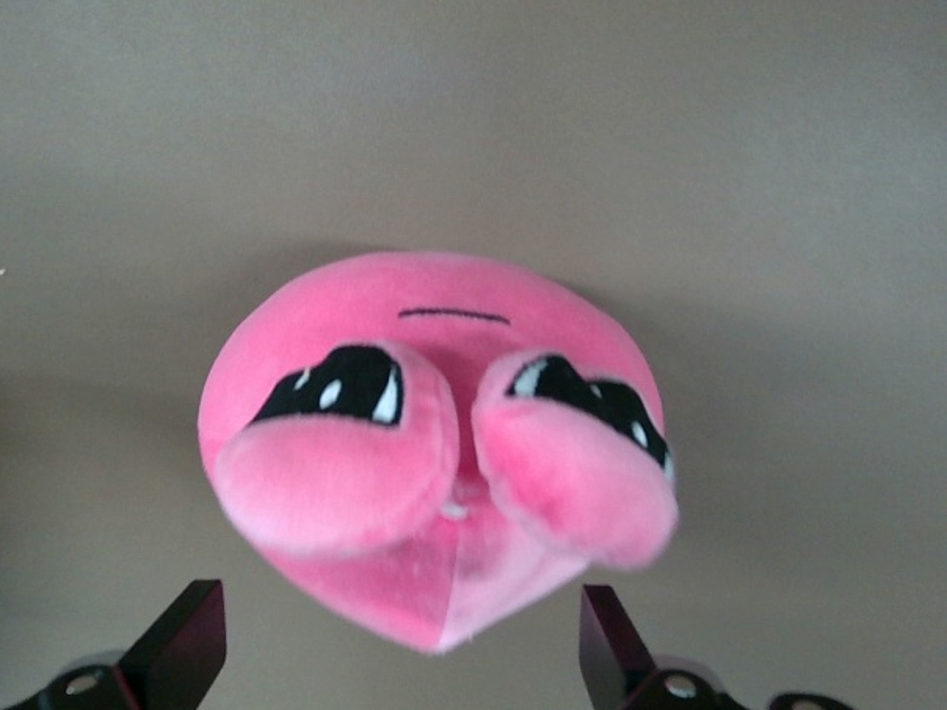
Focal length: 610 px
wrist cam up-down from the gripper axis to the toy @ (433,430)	49 millimeters up
